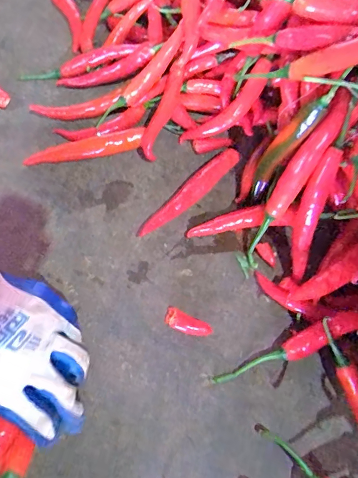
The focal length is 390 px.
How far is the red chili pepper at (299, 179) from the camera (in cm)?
35.5
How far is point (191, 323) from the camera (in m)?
0.348
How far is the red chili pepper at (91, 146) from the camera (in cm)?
43.8
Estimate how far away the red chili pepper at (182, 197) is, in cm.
41.3
